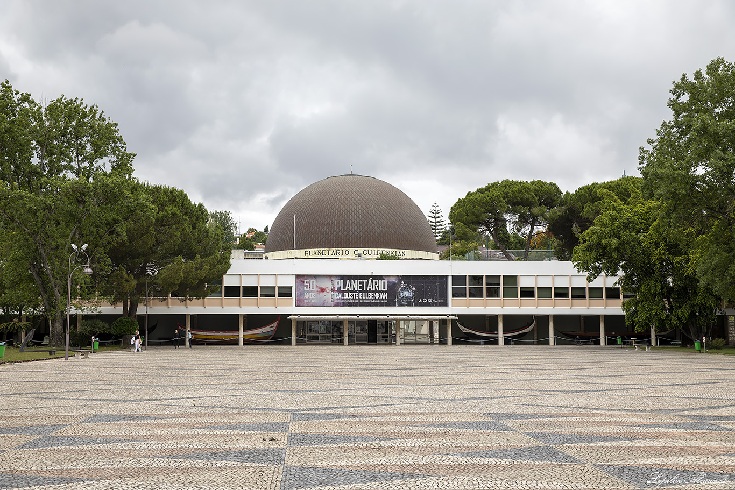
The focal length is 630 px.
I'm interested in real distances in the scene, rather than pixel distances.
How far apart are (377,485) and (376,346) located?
39.0m

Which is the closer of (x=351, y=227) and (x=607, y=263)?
(x=607, y=263)

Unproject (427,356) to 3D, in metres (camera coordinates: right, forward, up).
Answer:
(2.81, 29.44, -5.25)

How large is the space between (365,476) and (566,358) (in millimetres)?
24274

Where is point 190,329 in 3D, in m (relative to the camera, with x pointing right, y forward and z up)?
(-12.92, 45.88, -6.17)

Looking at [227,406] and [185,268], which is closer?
[227,406]

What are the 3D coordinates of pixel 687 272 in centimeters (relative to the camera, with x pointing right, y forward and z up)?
(1764, 3456, -151)

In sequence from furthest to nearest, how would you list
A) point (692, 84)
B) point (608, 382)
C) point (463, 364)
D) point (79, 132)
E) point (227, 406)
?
1. point (79, 132)
2. point (692, 84)
3. point (463, 364)
4. point (608, 382)
5. point (227, 406)

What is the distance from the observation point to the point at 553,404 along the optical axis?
438 inches

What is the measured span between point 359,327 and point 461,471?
144 feet

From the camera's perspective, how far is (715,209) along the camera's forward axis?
2934cm

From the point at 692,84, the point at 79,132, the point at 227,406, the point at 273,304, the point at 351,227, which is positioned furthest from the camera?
the point at 351,227

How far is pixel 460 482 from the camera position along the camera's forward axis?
216 inches

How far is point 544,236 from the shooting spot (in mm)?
74938

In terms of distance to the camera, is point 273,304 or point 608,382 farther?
point 273,304

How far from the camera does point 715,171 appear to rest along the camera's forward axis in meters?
26.2

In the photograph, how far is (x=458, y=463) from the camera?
6.22 meters

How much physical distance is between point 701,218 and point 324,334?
1126 inches

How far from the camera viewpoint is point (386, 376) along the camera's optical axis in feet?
58.3

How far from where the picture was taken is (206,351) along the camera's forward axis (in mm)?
36781

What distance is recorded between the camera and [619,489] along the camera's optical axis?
518cm

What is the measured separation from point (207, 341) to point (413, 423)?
39151 millimetres

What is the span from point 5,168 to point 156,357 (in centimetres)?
1299
